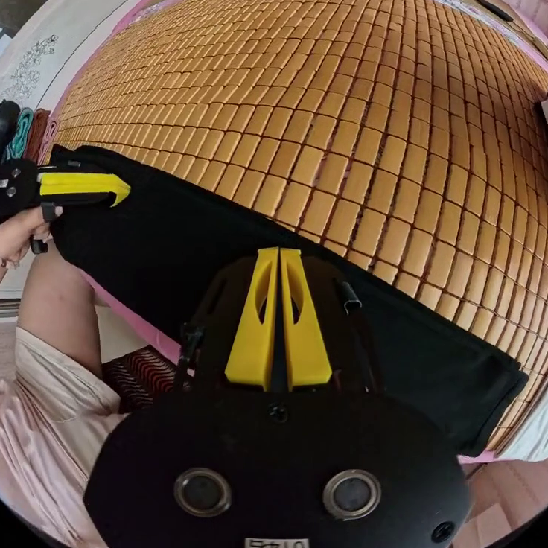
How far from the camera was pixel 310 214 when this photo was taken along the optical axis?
0.196m

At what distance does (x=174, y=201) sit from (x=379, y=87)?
0.297m

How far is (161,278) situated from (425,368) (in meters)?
0.307

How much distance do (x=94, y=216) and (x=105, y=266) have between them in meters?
0.096

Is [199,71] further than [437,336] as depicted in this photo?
Yes

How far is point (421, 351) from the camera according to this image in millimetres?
168

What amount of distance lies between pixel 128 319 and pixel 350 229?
336 millimetres

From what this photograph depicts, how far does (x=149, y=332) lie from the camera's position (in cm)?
26.2

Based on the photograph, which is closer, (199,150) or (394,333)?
(394,333)

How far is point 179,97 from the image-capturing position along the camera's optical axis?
0.823 ft

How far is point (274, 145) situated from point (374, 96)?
14.3cm

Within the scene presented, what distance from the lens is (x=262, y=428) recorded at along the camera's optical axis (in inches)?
1.79

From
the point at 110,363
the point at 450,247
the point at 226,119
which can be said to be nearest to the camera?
the point at 450,247

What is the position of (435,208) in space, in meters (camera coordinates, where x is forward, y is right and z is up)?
(0.164, 0.162, 0.062)

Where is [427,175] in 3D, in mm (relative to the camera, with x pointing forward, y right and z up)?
(164, 159, 98)

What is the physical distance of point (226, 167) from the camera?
0.221 meters

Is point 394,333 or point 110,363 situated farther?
point 110,363

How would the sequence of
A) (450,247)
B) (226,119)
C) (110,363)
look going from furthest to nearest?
(110,363), (226,119), (450,247)

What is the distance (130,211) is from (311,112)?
10.72 inches

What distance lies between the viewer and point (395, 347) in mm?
174

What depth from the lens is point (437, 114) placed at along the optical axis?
15.6 centimetres

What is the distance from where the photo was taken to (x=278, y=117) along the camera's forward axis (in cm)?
20.2

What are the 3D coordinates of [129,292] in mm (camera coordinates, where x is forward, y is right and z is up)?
(247, -196, -29)
